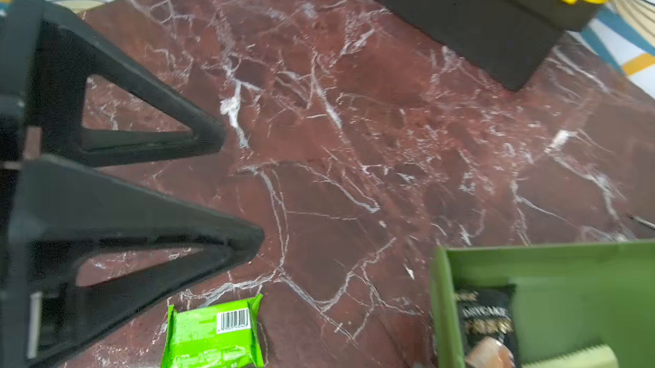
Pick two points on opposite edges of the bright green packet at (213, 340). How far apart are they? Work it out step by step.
Physical size ≈ 6.9 cm
Edge pixels: (165, 347), (257, 335)
Size in pixels = √((257 − 165)² + (347 − 335)²) = 93 px
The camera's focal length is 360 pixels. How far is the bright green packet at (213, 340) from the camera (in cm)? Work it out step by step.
Distance from the camera = focal length × physical size / size in pixels = 360 × 6.9 / 93 = 26.7 cm
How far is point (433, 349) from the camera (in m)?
0.295
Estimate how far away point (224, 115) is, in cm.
38.9
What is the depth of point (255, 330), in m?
0.284
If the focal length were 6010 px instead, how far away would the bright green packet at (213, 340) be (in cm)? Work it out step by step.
Distance from the camera = focal length × physical size / size in pixels = 6010 × 6.9 / 93 = 445.9 cm
